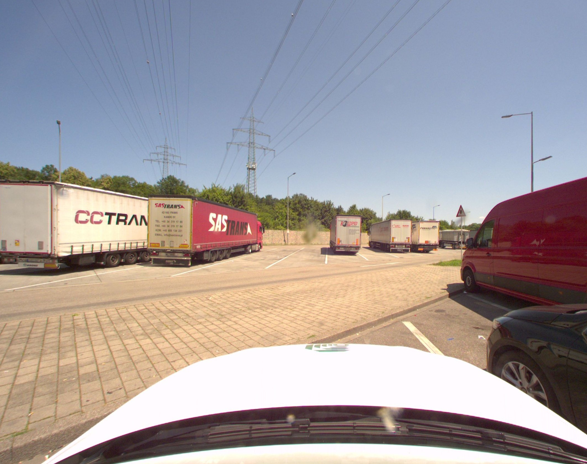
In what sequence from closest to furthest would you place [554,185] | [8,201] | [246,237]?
[554,185] < [8,201] < [246,237]

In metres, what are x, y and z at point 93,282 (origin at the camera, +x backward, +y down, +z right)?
(-11.49, 1.97, -7.74)

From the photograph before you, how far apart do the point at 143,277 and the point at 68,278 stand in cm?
277

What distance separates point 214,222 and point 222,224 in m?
1.39

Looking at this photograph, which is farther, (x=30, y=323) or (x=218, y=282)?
(x=218, y=282)

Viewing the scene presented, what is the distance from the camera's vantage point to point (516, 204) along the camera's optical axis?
5471mm

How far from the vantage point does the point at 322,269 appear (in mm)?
14350

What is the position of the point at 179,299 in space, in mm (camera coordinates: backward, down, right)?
(-6654, 1583, -2645)

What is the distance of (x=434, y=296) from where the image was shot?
261 inches

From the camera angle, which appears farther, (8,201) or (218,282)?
(8,201)

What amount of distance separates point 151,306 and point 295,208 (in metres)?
50.9

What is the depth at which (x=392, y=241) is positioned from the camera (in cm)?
3065

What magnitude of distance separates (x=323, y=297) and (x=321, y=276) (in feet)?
14.9

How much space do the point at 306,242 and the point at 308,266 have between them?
115ft

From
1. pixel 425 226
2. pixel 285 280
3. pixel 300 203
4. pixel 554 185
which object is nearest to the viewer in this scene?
pixel 554 185

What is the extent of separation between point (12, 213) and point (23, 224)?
64cm

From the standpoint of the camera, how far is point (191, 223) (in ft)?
51.5

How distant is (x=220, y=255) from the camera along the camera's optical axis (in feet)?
66.2

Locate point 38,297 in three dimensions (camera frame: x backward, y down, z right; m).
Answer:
(-8.42, 1.84, -7.11)

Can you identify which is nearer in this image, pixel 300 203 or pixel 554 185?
pixel 554 185

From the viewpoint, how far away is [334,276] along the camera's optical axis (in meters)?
11.3

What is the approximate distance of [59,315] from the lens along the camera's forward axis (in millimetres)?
5503

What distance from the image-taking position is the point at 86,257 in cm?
1414
